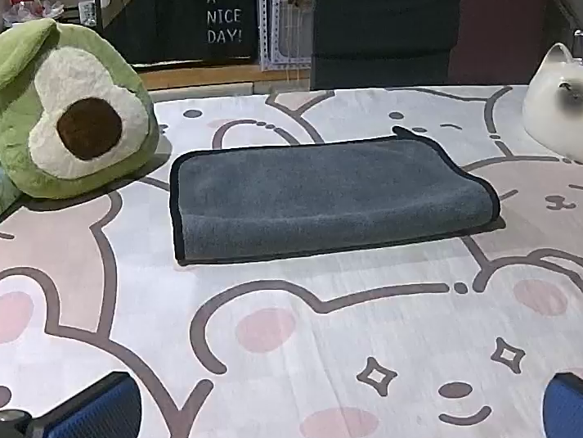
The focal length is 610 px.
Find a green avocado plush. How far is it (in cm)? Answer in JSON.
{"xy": [68, 113], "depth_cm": 55.0}
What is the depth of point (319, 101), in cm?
80.3
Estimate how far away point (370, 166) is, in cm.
64.3
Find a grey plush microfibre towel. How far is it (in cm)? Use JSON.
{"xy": [382, 190], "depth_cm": 59.8}
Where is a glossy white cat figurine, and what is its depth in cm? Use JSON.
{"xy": [581, 113], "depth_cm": 67.0}
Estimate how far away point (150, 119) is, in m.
0.619
